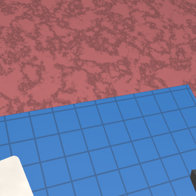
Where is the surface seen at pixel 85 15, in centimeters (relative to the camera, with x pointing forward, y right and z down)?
(171.8, -7.8, -50.0)

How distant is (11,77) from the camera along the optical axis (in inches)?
54.65

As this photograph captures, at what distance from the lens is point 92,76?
1.513m

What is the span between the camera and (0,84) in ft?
4.446

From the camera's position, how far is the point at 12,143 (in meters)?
0.454

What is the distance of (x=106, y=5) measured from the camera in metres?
1.808

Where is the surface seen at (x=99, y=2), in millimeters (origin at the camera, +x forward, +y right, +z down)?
(1807, 11, -610)

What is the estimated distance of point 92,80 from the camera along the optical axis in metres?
1.501

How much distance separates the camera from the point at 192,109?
1.904 ft

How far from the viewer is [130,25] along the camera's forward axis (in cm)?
177.3

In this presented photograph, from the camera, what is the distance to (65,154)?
468 mm

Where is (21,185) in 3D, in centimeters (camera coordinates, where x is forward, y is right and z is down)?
(42.5, -11.7, 13.4)
